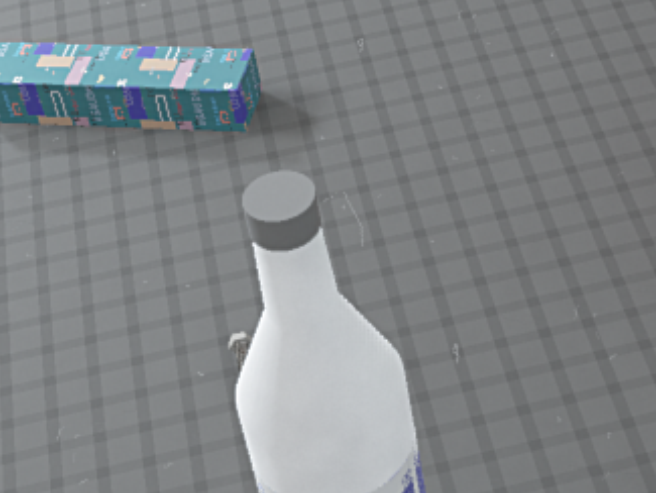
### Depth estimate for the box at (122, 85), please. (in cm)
122.9 cm.

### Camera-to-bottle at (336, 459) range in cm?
78.3 cm.

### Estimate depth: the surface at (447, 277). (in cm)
110.5 cm.

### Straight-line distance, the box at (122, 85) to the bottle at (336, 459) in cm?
50.9 cm.

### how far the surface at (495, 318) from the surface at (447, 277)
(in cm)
4.7 cm.

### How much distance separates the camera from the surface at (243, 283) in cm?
112.8 cm.

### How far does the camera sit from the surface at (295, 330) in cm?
75.9 cm.

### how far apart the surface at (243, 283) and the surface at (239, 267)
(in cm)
1.5 cm.

